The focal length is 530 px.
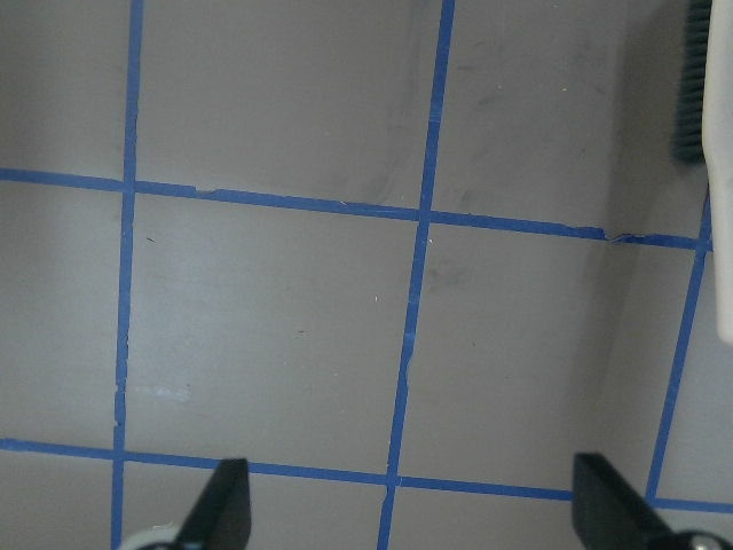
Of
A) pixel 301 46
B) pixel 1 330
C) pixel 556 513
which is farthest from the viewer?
pixel 556 513

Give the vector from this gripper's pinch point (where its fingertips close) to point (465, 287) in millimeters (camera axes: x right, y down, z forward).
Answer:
(70, -49, 290)

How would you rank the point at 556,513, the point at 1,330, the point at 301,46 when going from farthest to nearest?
the point at 556,513 > the point at 1,330 > the point at 301,46

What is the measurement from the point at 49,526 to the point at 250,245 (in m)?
0.321

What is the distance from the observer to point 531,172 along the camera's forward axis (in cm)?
43.5

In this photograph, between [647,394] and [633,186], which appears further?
[647,394]

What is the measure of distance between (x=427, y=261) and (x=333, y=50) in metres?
0.184

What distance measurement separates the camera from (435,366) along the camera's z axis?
46.2 cm

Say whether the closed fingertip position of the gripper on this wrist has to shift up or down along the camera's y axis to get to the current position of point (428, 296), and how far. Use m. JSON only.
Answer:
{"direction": "up", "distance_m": 0.041}

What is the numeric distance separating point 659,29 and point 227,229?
1.248 feet

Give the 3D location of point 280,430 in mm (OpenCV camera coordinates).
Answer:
(-78, 135, 470)

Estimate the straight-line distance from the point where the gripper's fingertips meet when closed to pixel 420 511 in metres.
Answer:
0.362

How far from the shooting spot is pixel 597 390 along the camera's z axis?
46.6 centimetres

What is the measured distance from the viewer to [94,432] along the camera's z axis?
1.537 ft

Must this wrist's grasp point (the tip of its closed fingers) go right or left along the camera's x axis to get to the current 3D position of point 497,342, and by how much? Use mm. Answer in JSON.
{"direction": "right", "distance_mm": 99}

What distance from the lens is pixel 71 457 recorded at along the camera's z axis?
0.472m

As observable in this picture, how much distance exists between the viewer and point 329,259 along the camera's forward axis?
0.445 meters

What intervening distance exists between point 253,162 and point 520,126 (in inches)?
8.57

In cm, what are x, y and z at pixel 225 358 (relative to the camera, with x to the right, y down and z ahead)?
(-12.3, 7.0, 45.9)

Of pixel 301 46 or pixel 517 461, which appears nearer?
pixel 301 46

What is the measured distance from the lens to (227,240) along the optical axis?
442 mm

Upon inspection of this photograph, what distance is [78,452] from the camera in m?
0.471

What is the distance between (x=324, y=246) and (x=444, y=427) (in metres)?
0.192

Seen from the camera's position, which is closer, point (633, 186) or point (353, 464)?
point (633, 186)

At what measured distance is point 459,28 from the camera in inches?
16.38

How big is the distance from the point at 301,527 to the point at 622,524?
0.424 metres

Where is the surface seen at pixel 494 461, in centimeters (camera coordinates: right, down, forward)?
(11.3, 16.5, 47.7)
